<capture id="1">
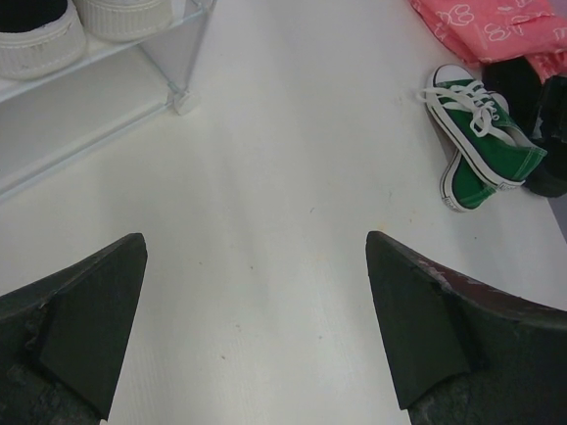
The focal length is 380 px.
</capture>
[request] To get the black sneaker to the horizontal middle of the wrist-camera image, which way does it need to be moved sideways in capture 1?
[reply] right
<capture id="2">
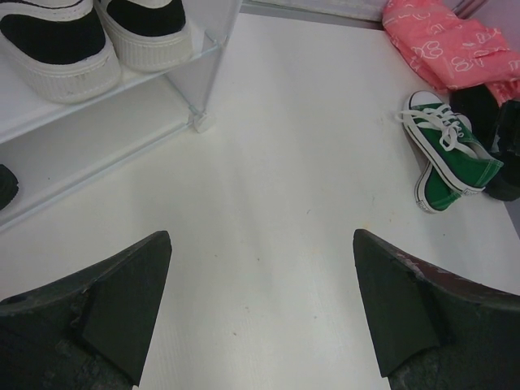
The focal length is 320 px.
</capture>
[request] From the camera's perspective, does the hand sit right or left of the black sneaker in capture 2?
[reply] right
